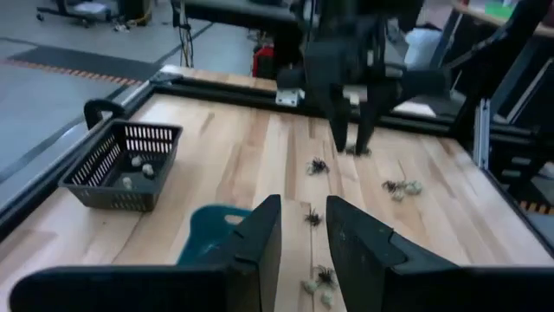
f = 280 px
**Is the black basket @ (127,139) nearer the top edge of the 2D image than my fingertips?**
Yes

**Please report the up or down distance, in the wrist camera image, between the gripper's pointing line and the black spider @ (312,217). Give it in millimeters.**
down by 164

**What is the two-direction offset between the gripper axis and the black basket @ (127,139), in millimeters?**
left by 259, then down by 71

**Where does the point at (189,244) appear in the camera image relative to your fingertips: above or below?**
Below

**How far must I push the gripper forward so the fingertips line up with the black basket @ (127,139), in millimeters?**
340

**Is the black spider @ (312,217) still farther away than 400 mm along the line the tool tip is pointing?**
No

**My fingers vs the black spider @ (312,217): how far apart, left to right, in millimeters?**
right by 37

